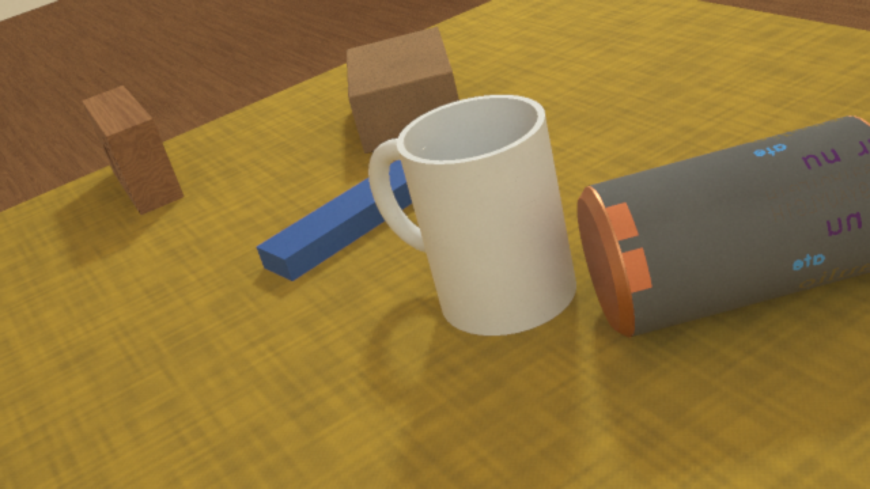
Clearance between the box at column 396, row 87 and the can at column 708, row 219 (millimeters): 215 mm
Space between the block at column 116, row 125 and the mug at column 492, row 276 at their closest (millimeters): 210 mm
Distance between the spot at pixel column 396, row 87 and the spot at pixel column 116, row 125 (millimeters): 182 mm
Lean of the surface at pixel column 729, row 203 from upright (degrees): 51 degrees
